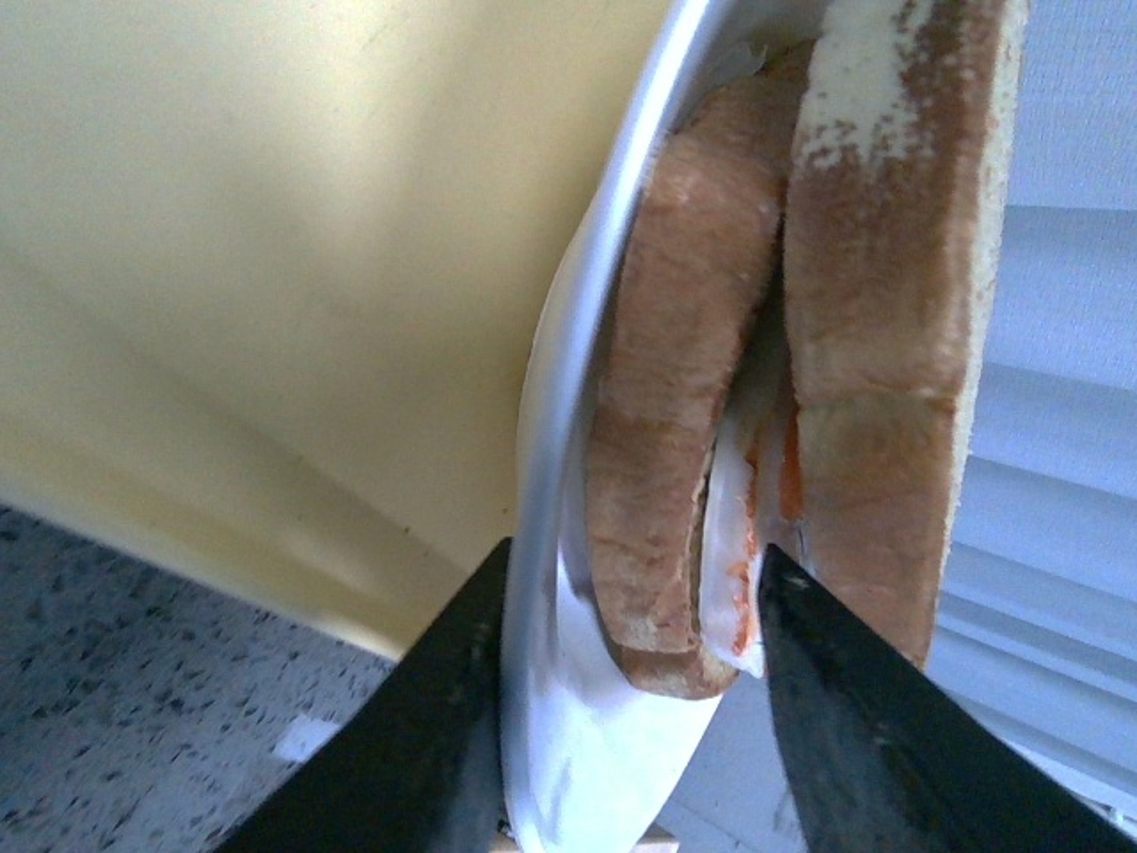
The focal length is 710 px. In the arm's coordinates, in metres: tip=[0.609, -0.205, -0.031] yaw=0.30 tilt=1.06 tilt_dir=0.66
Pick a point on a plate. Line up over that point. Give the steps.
Plate: pixel (565, 407)
Spot straight below the gripper: (611, 581)
Offset right in the image ≈ -0.022 m
Offset up in the image ≈ 0.030 m
Image right, in the arm's axes = (cos(yaw), sin(yaw)) = (cos(0.30), sin(0.30)) = (0.955, 0.296)
Image up, in the arm's axes = (-sin(yaw), cos(yaw)) = (-0.296, 0.955)
Move = offset right · image right + offset up · image up = -0.022 · (0.955, 0.296) + 0.030 · (-0.296, 0.955) = (-0.030, 0.022) m
New position = tip + move = (0.609, -0.205) + (-0.030, 0.022) = (0.579, -0.183) m
Length of the move = √((-0.030)² + 0.022²) = 0.037 m
Lined up already (within 0.02 m)? 0.037 ≥ 0.02, so no
